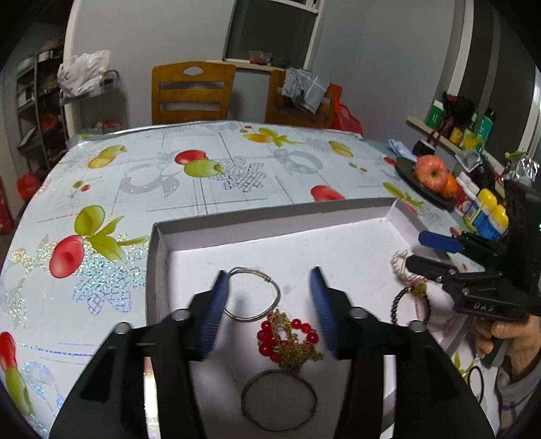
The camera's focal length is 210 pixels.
Q: How far into the scene is the spot at x=433, y=249, counting from the camera in inches?
A: approx. 8.1 inches
Q: How far into the scene is the spot at x=253, y=59, counting from the camera in inches?
A: approx. 35.2 inches
Q: How far into the scene is the spot at x=129, y=321, counting from the camera in inches?
A: approx. 4.6 inches
Q: How far into the scene is the spot at x=411, y=183, counting from the camera in inches?
A: approx. 16.7 inches
Q: How far into the scene is the spot at x=146, y=92, counting from the camera in inches?
A: approx. 31.5 inches
Q: How far into the scene is the spot at x=416, y=147, counting from the camera in inches?
A: approx. 23.1 inches
